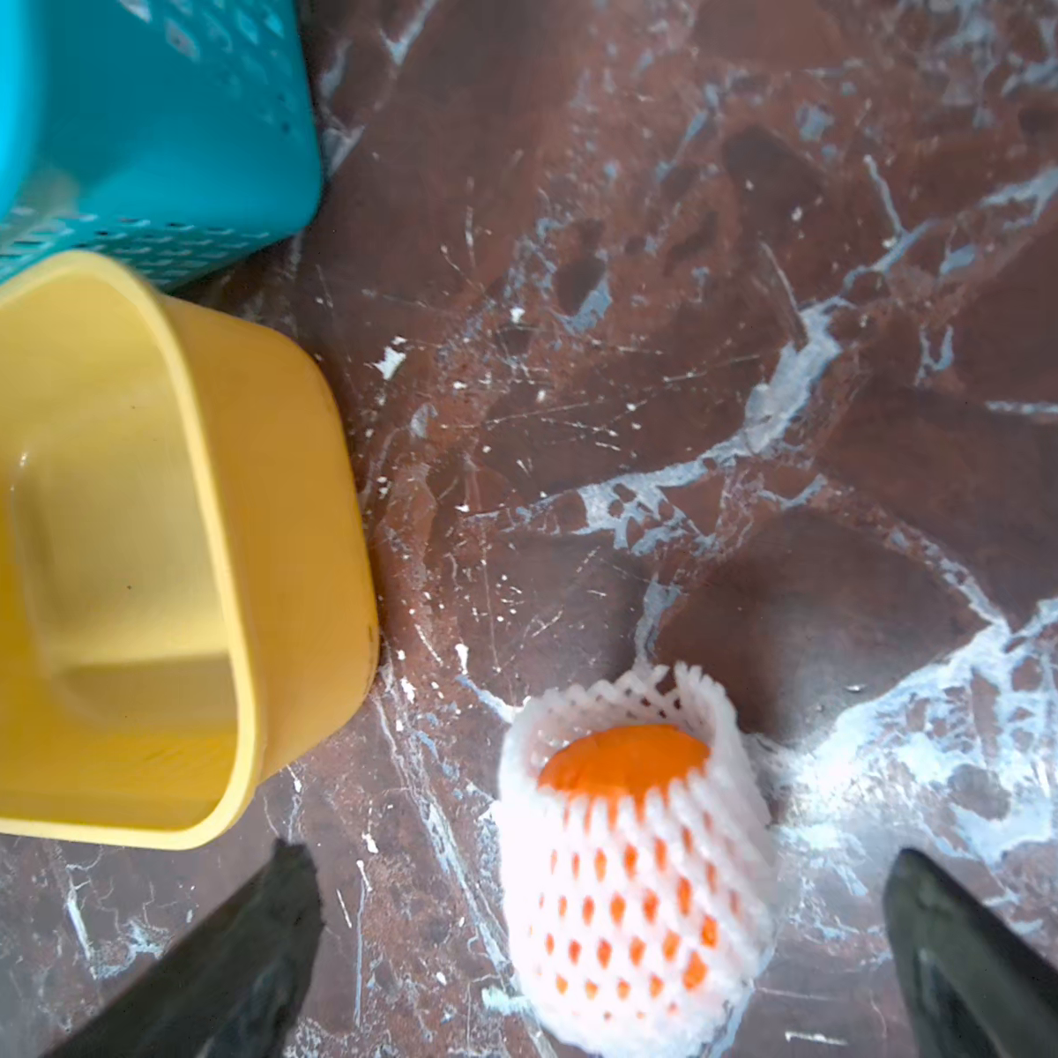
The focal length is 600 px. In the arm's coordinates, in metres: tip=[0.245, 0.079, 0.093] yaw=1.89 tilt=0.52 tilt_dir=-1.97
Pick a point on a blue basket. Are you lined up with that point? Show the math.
Blue basket: at (136, 148)
Going straight down, the gripper lands at: (689, 728)
Gap right in the picture ≈ -0.127 m
Gap up in the picture ≈ 0.127 m
Picture right, in the arm's axes = (cos(yaw), sin(yaw)) = (cos(1.89), sin(1.89)) = (-0.314, 0.949)
Picture up, in the arm's axes = (-sin(yaw), cos(yaw)) = (-0.949, -0.314)
Move = gap right · picture right + gap up · picture up = -0.127 · (-0.314, 0.949) + 0.127 · (-0.949, -0.314) = (-0.081, -0.160) m
Target = tip + move = (0.245, 0.079) + (-0.081, -0.160) = (0.164, -0.081) m
Length of the move = √((-0.081)² + (-0.160)²) = 0.179 m
Lined up (within 0.02 m)? 0.179 ≥ 0.02, so no
